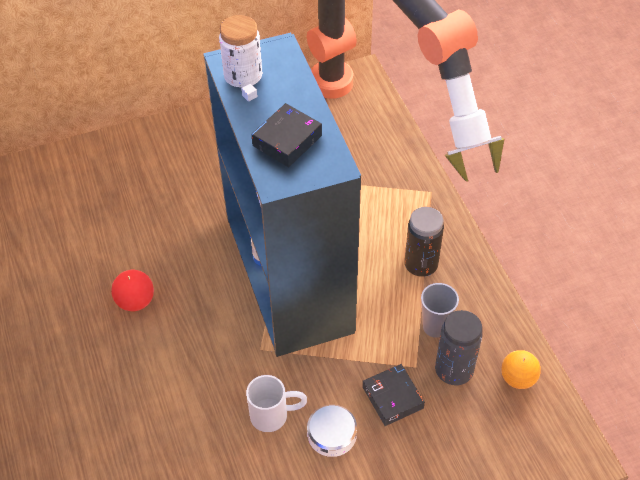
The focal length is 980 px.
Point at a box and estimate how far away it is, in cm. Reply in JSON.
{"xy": [393, 394], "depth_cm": 171.1}
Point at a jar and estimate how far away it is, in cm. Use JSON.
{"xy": [458, 347], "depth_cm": 164.3}
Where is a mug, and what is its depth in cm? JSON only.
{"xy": [267, 397], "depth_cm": 172.9}
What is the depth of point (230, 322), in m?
1.833
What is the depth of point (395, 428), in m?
1.701
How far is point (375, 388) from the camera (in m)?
1.718
